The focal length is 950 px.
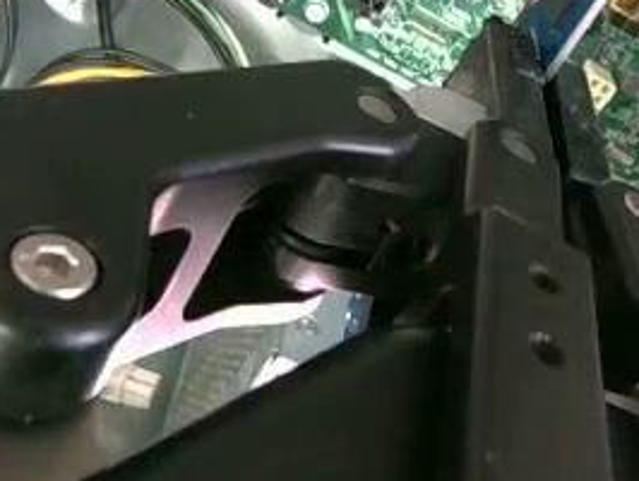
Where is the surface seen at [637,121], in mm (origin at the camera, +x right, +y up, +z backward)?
(111, 41, -319)

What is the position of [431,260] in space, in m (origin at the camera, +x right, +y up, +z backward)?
(0.013, -0.002, -0.106)

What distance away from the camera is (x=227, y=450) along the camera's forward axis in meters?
0.072

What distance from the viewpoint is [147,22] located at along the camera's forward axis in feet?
1.070

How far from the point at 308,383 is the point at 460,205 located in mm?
34

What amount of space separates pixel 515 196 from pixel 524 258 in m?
0.017

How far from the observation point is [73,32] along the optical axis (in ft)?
1.086

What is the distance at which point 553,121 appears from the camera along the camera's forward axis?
0.140 metres

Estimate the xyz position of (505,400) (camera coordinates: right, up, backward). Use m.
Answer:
(0.015, -0.012, -0.075)

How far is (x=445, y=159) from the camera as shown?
0.119 metres

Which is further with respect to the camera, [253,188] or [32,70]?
[32,70]

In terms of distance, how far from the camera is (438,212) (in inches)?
4.43

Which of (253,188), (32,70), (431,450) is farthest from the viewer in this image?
(32,70)

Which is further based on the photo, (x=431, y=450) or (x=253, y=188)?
(x=253, y=188)

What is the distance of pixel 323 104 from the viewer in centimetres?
10.9

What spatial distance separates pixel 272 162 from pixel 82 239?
26 millimetres

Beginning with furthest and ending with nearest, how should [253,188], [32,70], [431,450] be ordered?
[32,70] > [253,188] > [431,450]

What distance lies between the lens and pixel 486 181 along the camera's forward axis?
0.109m

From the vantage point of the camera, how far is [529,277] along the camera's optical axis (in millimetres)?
92

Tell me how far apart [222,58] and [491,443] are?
257 mm

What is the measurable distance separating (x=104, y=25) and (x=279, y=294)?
0.238 meters
